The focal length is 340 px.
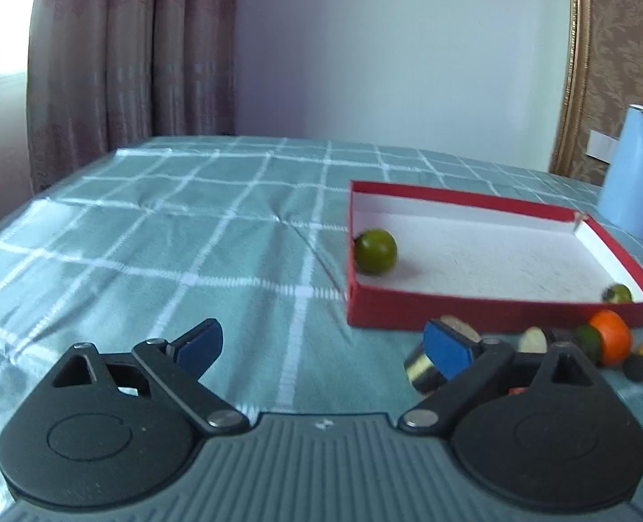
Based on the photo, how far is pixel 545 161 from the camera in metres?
0.97

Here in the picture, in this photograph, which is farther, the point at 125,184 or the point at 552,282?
the point at 125,184

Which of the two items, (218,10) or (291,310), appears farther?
(218,10)

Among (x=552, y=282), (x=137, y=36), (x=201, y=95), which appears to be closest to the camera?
(x=552, y=282)

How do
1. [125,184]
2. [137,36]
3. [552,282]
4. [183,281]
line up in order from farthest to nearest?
1. [137,36]
2. [125,184]
3. [552,282]
4. [183,281]

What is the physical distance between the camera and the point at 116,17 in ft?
1.84

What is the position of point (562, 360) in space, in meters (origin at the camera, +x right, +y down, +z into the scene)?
(0.071, 0.030, 0.077)

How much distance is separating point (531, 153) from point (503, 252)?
37.61 inches

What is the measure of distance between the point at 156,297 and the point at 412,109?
1.11 meters

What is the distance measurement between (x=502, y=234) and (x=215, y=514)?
1.258 feet

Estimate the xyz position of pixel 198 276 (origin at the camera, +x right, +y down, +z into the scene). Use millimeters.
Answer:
(-96, 13, 249)

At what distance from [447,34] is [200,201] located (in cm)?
104.2

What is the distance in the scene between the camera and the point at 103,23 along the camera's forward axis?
21.77 inches

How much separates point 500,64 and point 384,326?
112.2 centimetres

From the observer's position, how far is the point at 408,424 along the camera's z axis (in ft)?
0.20

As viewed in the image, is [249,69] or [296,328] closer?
[296,328]

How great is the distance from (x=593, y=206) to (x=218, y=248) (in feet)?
2.21

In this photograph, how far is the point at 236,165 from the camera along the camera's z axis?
47.5cm

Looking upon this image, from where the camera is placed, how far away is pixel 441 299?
0.20 metres

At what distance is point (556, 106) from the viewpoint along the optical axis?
2.819 feet

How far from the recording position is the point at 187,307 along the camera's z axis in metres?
0.22

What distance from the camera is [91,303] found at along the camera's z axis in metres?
0.21

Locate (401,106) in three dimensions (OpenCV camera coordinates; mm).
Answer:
(285, -545, 1074)
